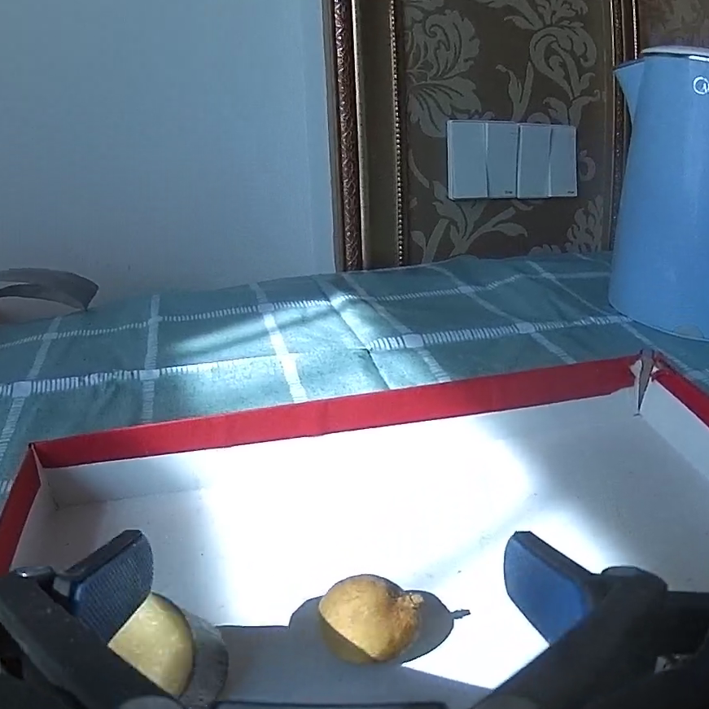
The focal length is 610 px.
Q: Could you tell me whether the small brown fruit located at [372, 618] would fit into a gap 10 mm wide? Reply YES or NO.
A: NO
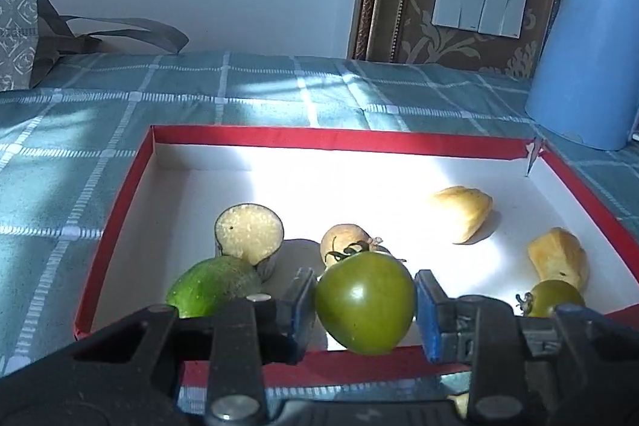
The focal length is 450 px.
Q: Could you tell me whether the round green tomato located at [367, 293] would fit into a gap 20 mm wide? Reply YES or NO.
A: NO
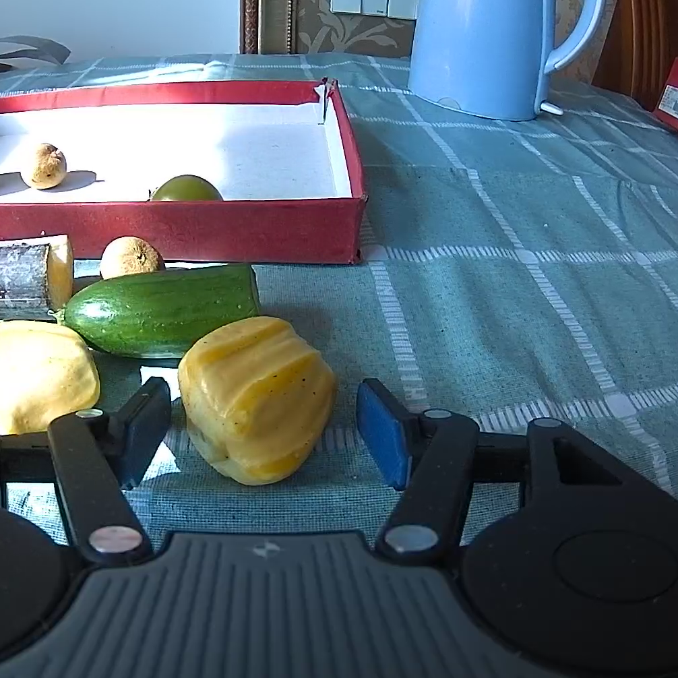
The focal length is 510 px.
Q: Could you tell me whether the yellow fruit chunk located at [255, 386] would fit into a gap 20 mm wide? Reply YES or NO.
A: NO
